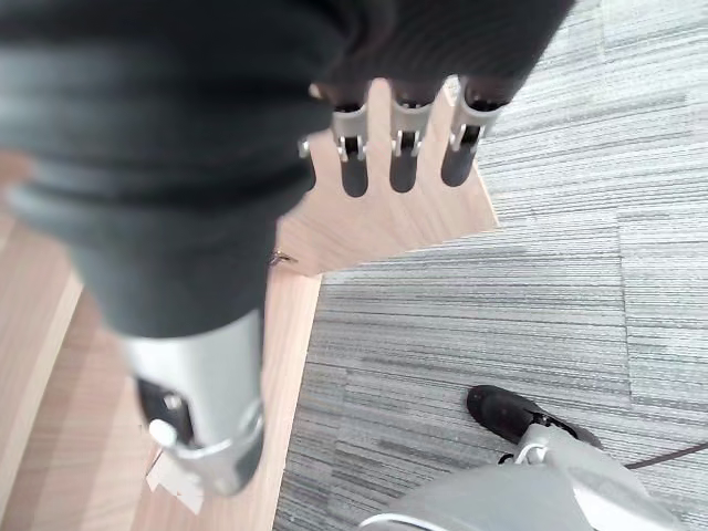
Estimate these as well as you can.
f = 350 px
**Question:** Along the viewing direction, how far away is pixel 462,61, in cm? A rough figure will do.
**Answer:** 8 cm

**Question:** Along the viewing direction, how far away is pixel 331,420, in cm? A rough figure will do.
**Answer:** 64 cm

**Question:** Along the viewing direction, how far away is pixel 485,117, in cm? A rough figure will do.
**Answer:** 13 cm

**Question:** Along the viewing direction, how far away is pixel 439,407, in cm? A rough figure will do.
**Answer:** 56 cm

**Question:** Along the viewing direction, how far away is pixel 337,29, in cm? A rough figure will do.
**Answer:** 6 cm

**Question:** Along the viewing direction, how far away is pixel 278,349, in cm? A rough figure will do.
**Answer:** 67 cm

